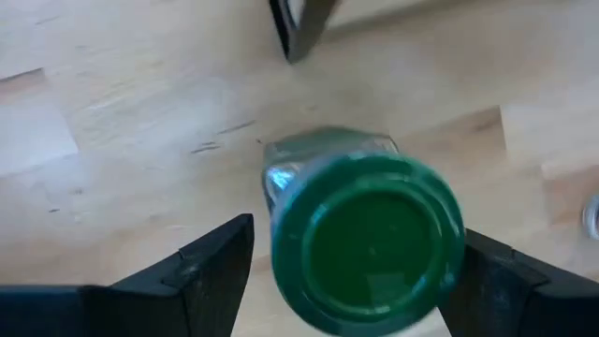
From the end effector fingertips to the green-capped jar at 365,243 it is 0.044 m.
